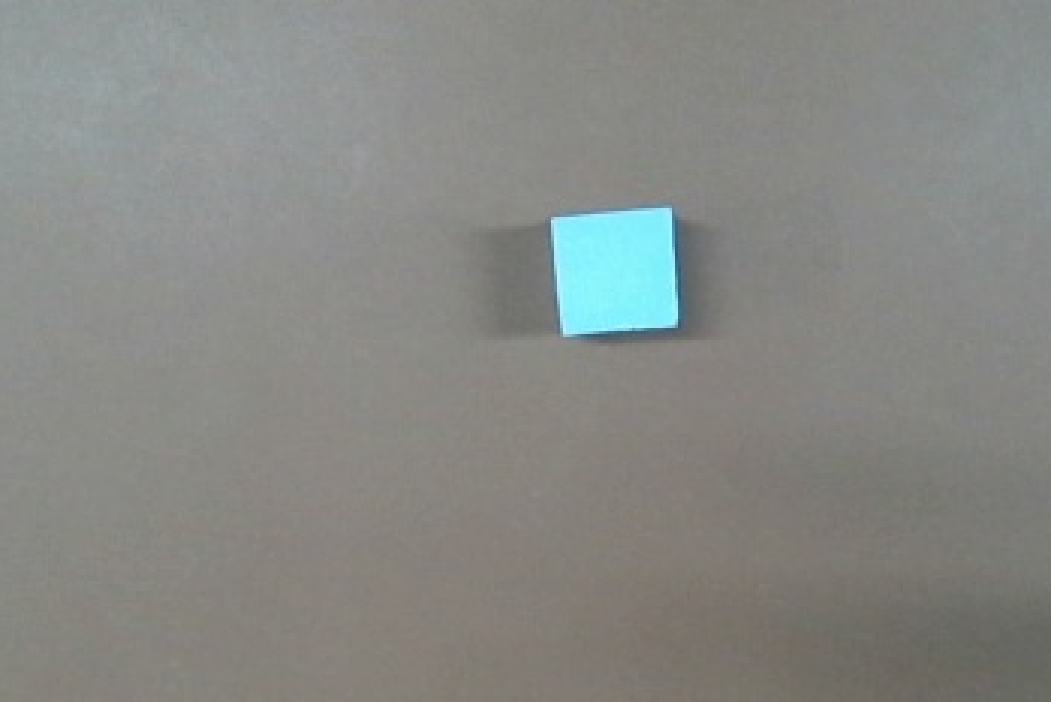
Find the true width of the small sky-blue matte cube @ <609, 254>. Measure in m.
0.060
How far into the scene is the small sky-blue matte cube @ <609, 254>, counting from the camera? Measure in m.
0.579
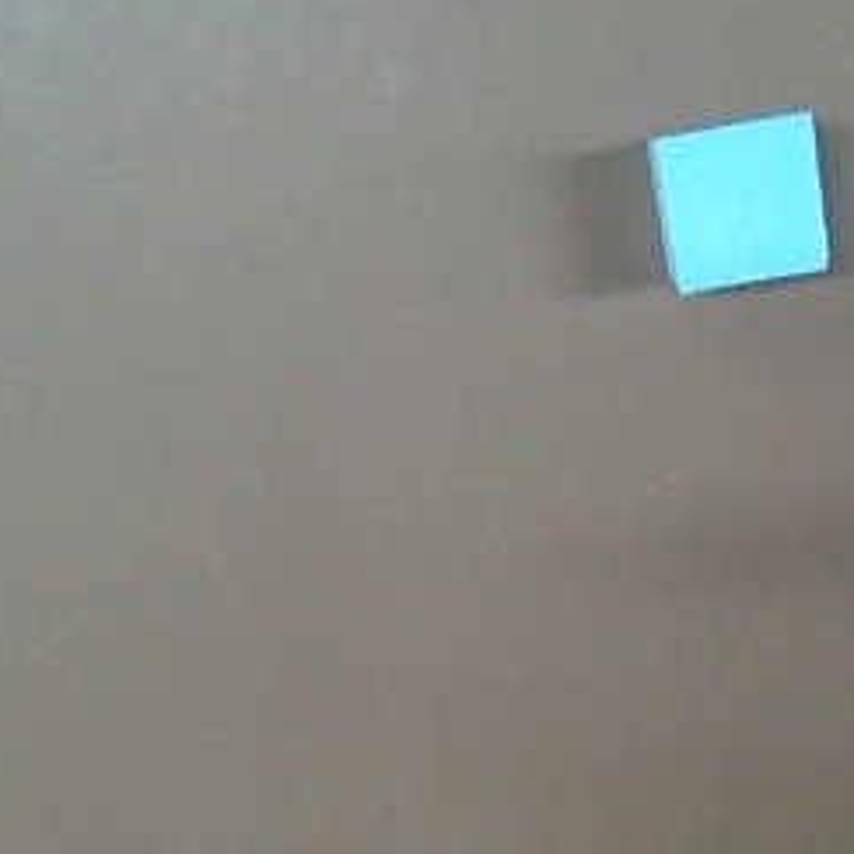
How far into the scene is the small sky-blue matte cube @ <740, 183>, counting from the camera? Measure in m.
0.517
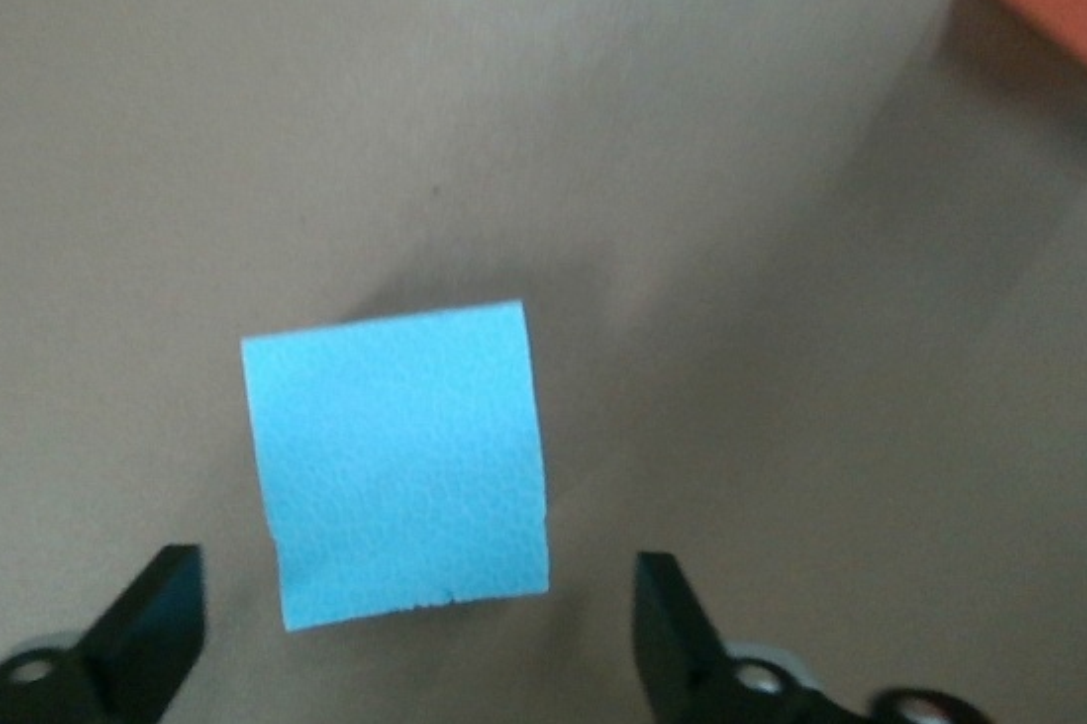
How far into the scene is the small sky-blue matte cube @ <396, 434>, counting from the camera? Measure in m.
0.166
